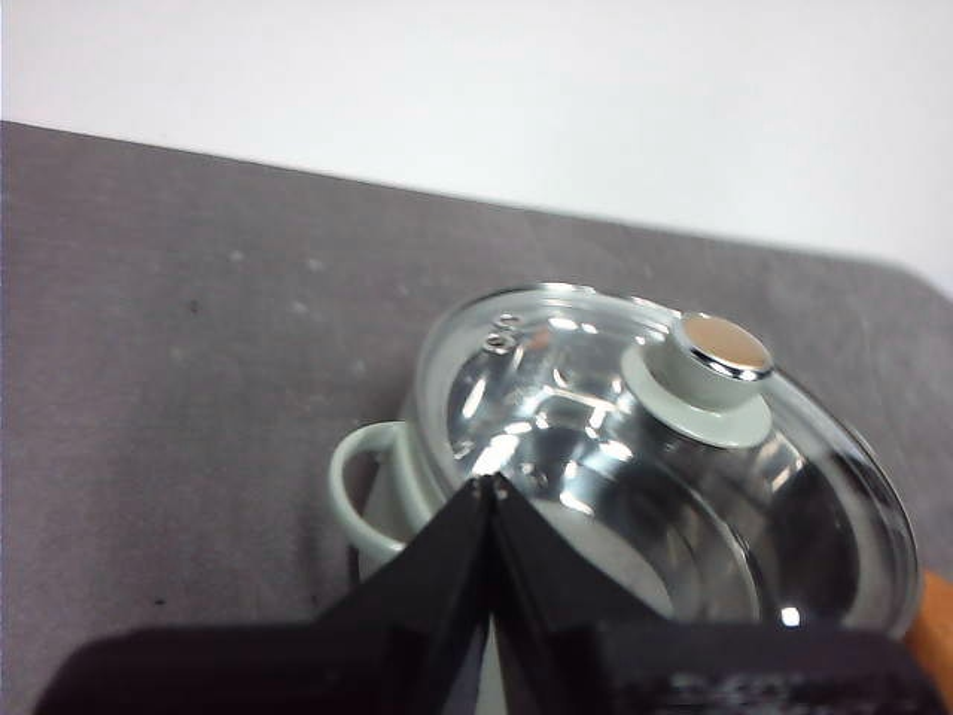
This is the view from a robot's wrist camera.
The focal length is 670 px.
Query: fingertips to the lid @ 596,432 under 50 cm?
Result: yes
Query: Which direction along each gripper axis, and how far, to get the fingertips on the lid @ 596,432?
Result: right by 6.2 cm, down by 10.3 cm, forward by 23.2 cm
